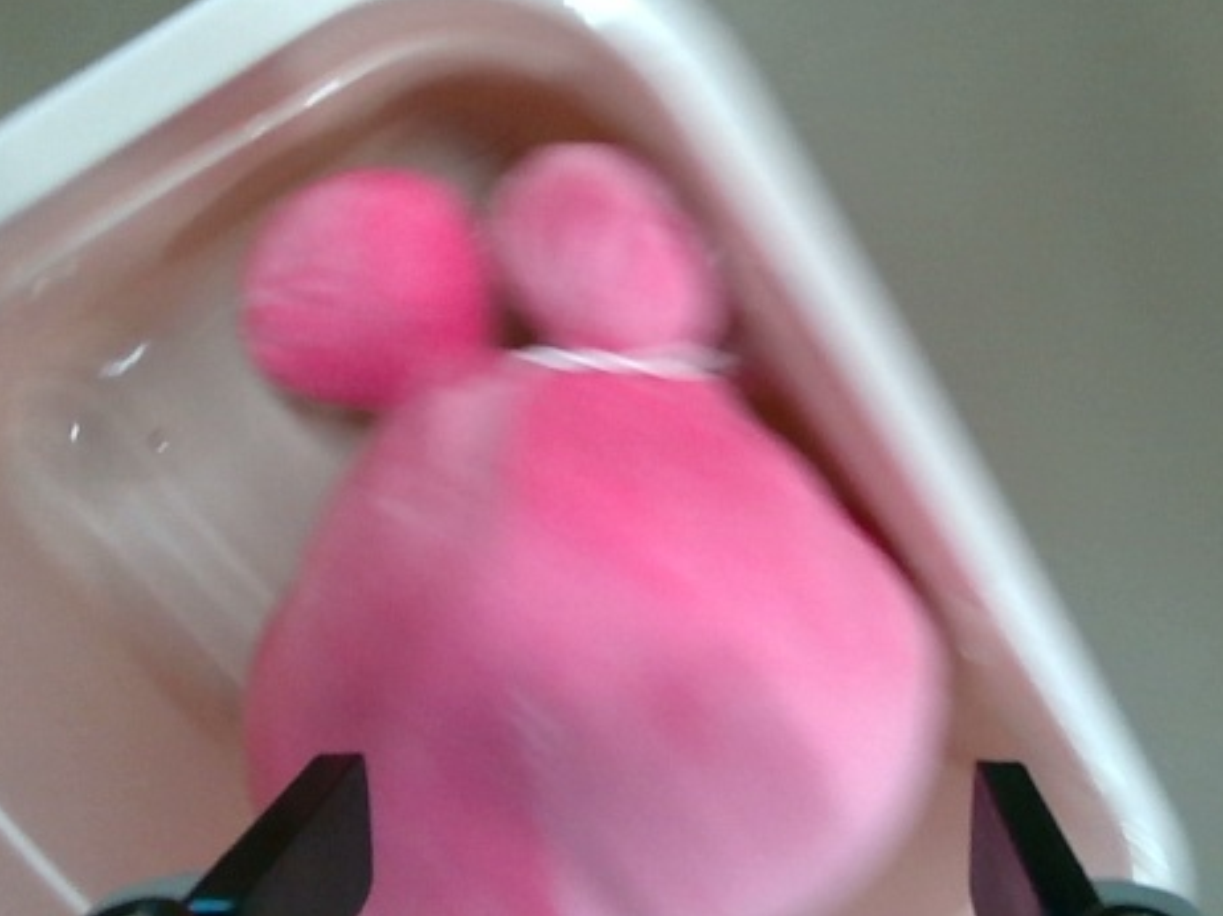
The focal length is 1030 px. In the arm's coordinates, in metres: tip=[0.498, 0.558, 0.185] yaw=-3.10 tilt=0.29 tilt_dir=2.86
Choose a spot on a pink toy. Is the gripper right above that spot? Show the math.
Pink toy: pixel (634, 687)
Where the gripper would land: (645, 694)
Gap right in the picture ≈ -0.002 m
Gap up in the picture ≈ 0.001 m
Picture right, in the arm's axes = (cos(yaw), sin(yaw)) = (cos(-3.10), sin(-3.10)) = (-0.999, -0.042)
Picture up, in the arm's axes = (-sin(yaw), cos(yaw)) = (0.042, -0.999)
Move = gap right × picture right + gap up × picture up = -0.002 × (-0.999, -0.042) + 0.001 × (0.042, -0.999) = (0.002, -0.001) m
New position = tip + move = (0.498, 0.558) + (0.002, -0.001) = (0.500, 0.557) m
Distance to move = √(0.002² + (-0.001)²) = 0.002 m
Lined up (within 0.02 m)? 0.002 < 0.02, so yes
